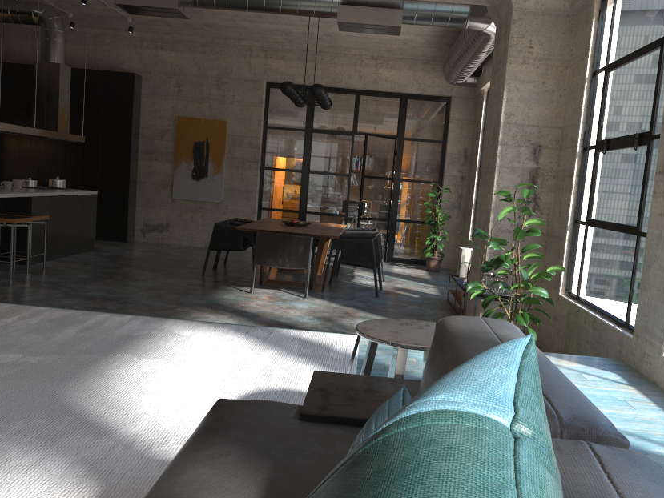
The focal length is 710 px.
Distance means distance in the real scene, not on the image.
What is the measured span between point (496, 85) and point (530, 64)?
509 millimetres

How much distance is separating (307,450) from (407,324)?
112cm

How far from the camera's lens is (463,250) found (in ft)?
29.5

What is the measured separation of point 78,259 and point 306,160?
4707 mm

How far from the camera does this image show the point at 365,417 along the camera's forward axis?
181 centimetres

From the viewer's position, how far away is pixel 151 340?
402 cm

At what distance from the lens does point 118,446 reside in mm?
2465

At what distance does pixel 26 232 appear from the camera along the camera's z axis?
9312mm

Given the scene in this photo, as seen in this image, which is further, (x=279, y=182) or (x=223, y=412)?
(x=279, y=182)

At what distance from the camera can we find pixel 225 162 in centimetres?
1315

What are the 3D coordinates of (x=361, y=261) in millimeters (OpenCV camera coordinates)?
(380, 159, 9077)

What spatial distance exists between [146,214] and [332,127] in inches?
150

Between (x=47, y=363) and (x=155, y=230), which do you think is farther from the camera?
(x=155, y=230)

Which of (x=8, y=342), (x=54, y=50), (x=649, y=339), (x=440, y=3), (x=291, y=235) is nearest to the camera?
(x=8, y=342)

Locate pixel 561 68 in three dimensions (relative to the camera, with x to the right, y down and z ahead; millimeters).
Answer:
(2108, -1661, 6541)

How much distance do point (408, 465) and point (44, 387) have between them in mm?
2842

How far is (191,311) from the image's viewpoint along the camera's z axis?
7.21 m

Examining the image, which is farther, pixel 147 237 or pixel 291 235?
pixel 147 237

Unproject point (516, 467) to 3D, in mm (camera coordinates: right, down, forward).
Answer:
(144, 170, 547)

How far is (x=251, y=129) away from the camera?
1306cm

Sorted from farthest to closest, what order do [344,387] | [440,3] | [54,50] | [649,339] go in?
[54,50]
[440,3]
[649,339]
[344,387]

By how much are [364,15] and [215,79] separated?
6270 mm

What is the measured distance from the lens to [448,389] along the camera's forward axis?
0.67 metres
